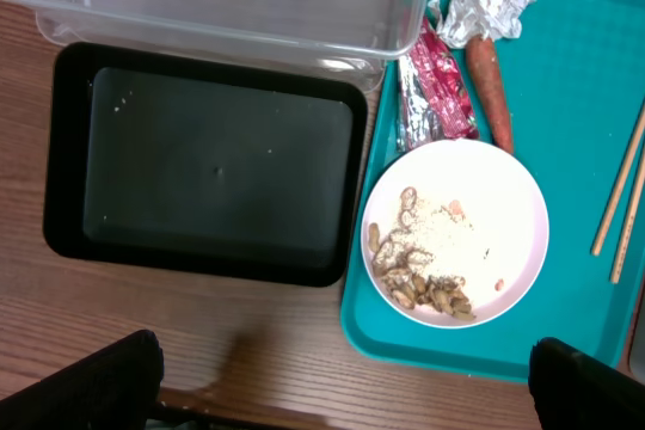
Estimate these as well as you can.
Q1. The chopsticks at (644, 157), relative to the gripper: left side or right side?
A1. That's right.

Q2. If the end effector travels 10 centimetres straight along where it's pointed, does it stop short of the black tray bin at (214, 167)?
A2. Yes.

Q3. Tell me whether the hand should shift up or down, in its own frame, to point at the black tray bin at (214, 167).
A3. It's down.

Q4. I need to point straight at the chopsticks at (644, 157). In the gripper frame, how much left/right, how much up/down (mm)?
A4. The gripper should go 308 millimetres right and 48 millimetres down.

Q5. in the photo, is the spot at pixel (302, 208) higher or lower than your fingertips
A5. In the photo, the spot at pixel (302, 208) appears higher than the fingertips.

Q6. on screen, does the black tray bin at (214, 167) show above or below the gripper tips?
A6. In the picture, the black tray bin at (214, 167) is above the gripper tips.

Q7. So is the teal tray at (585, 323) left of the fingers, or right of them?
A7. For the teal tray at (585, 323), it's right.

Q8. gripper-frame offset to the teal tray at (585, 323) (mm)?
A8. The fingertips will meet the teal tray at (585, 323) after a gripper-frame move of 259 millimetres right, 216 millimetres down and 254 millimetres forward.

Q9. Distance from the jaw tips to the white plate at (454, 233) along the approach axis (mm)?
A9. Approx. 271 millimetres.

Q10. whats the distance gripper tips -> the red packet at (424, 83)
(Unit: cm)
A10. Roughly 31.1 centimetres.

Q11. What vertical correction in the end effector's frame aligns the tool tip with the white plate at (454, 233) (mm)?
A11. The gripper should go 114 millimetres down.

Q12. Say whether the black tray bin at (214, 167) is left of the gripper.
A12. Yes.

